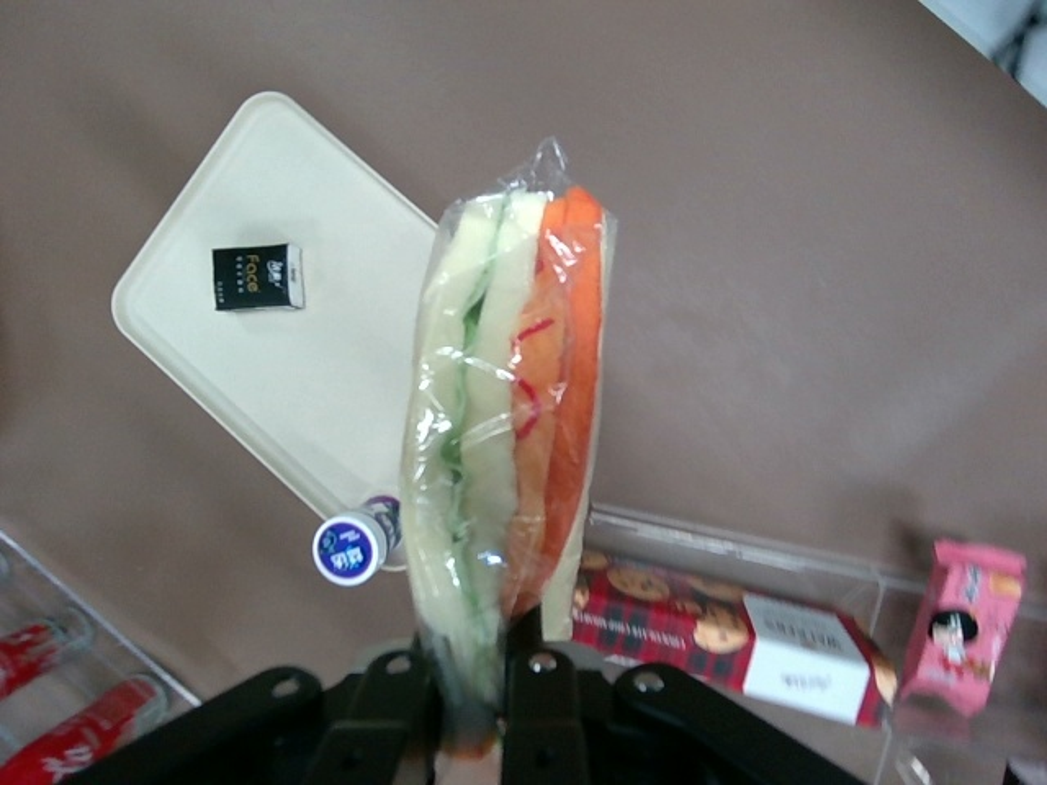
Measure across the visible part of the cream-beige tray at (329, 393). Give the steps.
Real size ≈ 27.1 cm
Edges: (215, 419), (406, 199)
Size in the image = √((406 - 215)² + (419 - 199)²) = 291 px
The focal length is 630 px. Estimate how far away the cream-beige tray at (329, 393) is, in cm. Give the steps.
Depth = focal length · real size / size in the image = 630 · 27.1 / 291 = 58.7 cm
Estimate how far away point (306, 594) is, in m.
0.585
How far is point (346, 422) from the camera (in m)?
0.567
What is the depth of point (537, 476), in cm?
13.2
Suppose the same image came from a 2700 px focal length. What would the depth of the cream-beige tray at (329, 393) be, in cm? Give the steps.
Depth = focal length · real size / size in the image = 2700 · 27.1 / 291 = 251.4 cm
